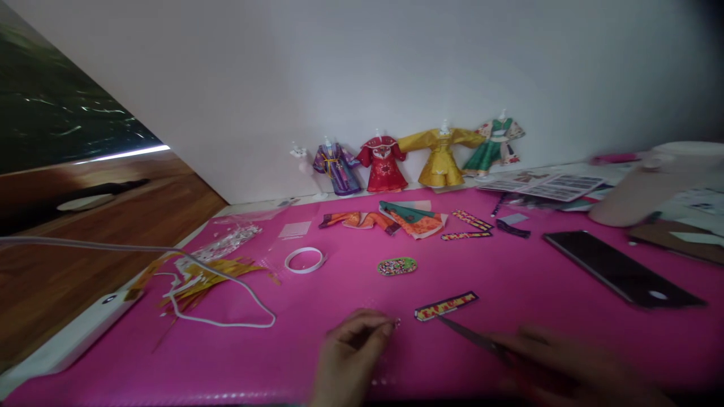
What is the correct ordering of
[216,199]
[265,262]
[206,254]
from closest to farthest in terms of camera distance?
1. [265,262]
2. [206,254]
3. [216,199]

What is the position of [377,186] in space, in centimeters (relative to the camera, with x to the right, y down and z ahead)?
(3.2, -9.2, 62.3)

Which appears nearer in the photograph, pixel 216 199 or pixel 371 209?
pixel 371 209

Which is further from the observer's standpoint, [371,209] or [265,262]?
[371,209]

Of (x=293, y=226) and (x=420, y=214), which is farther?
(x=293, y=226)

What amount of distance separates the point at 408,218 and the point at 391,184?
197mm

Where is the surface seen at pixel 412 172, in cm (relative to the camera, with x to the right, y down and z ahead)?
(16.2, -16.0, 64.4)

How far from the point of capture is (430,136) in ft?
1.66

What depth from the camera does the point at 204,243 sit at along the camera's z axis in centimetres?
52.1

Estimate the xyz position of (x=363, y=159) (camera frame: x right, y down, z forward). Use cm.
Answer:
(-1.7, -19.5, 56.1)

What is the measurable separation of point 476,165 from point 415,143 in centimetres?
25.1

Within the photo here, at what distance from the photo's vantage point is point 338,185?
2.045 feet

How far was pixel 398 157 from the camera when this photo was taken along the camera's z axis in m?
0.58

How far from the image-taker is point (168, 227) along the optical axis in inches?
21.51

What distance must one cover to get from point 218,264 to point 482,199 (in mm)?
724

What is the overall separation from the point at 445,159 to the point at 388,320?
0.51m

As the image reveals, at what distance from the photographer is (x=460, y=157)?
0.60m

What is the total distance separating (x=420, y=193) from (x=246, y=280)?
0.56 metres

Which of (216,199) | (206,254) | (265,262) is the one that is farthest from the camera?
(216,199)

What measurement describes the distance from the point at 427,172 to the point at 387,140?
181mm

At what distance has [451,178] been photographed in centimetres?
52.2

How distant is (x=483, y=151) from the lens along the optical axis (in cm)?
55.8

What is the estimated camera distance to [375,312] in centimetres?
22.3
